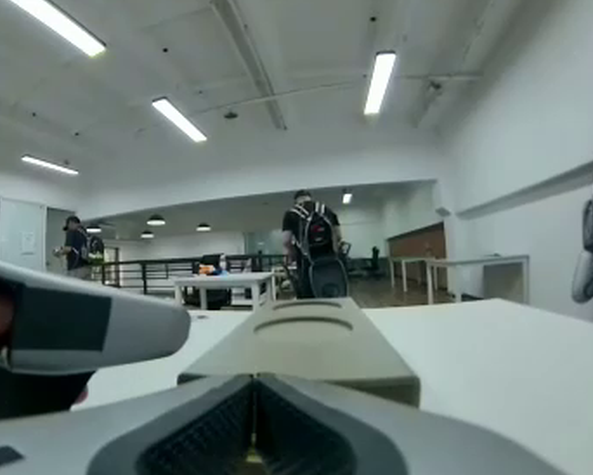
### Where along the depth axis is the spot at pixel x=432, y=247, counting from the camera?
504.6 centimetres

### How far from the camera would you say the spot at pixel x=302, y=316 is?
25.1 centimetres

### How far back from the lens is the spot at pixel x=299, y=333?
19.4 centimetres

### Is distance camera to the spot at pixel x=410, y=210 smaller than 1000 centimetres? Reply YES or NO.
YES

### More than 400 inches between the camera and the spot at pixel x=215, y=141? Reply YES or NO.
NO

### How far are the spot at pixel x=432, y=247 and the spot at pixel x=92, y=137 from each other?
706.7 centimetres

